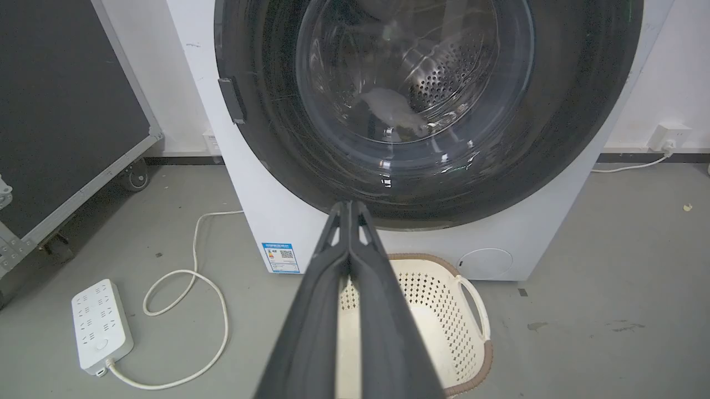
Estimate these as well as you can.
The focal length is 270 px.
Estimate the depth separation of the spot at pixel (150,246) relative to the spot at pixel (471,117). Measure in inches. Just the number. -> 16.0
does the spot at pixel (199,265) sit closer to the lens than the spot at pixel (559,170) does -> No
Which has the larger depth value, the spot at pixel (552,18) or the spot at pixel (280,131)? -> spot at pixel (280,131)
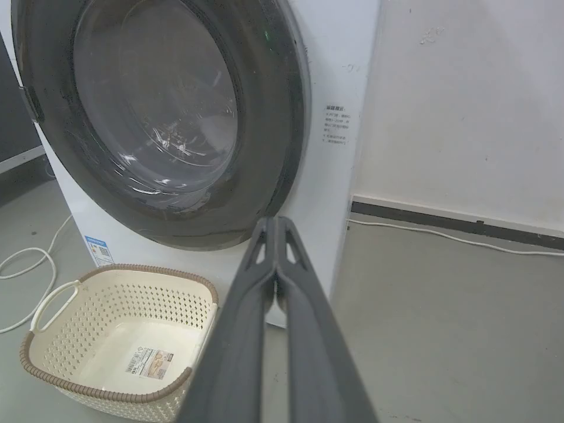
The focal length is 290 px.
Estimate the depth separation of the spot at pixel (484,309) relative to the spot at pixel (225,179). Measure in inches. Just the number. -> 11.4
does the spot at pixel (408,277) sit closer to the lens than the spot at pixel (68,59) does -> No
Which has the larger depth value, the spot at pixel (295,98) or the spot at pixel (504,118)? -> spot at pixel (504,118)
